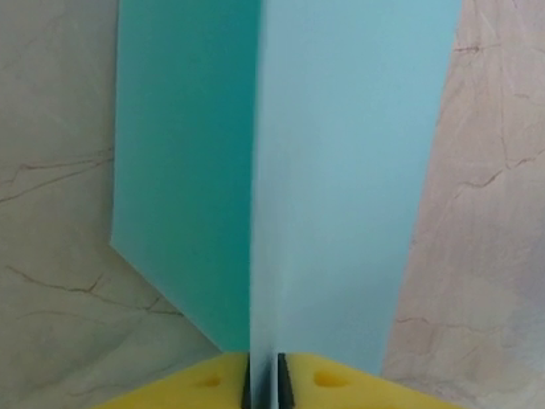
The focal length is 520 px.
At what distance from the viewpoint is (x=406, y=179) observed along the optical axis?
0.475ft

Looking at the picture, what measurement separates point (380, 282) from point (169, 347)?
67 mm

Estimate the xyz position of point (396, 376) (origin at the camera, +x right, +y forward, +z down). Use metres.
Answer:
(0.044, 0.189, 0.061)

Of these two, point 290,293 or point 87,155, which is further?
point 290,293

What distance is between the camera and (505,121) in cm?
18.3

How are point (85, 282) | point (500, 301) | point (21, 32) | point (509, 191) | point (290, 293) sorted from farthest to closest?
point (500, 301) → point (509, 191) → point (290, 293) → point (85, 282) → point (21, 32)

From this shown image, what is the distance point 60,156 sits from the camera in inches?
3.34

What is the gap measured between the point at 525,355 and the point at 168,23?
0.275m

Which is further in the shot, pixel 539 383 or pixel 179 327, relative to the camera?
pixel 539 383

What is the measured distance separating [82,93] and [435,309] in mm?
153

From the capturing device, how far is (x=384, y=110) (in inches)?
4.92

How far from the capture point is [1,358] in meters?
0.090

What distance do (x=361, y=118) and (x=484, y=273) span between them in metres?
0.122

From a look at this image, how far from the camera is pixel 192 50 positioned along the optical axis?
0.077 metres

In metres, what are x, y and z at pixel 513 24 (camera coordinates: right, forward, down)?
(0.079, 0.167, -0.059)

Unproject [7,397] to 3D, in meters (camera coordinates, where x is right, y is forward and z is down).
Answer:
(-0.047, 0.093, 0.034)

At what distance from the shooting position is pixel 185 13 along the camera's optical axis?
2.97 inches

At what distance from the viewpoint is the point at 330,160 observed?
0.379ft

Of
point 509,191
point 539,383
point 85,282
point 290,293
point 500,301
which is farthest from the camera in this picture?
point 539,383

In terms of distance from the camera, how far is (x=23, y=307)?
8.9 cm

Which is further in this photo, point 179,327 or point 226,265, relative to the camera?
point 179,327

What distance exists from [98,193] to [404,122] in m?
0.079
